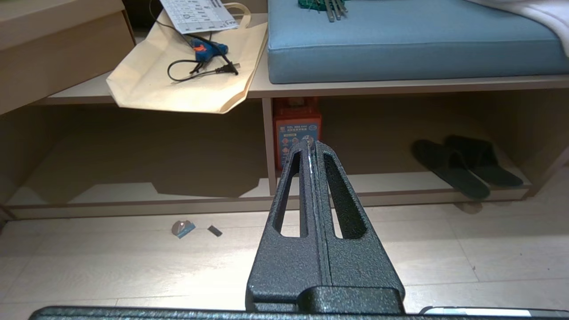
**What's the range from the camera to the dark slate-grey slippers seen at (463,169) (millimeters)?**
It's roughly 908 millimeters from the lens.

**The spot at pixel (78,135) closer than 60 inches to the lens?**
yes

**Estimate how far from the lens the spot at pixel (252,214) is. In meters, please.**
0.91 meters, roughly.

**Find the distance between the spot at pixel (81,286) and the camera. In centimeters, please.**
The spot at pixel (81,286) sits about 75 centimeters away.

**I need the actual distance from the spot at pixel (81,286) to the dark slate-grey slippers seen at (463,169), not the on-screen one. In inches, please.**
They're about 45 inches apart.

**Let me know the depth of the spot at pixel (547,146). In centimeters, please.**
I'd say 83 centimeters.

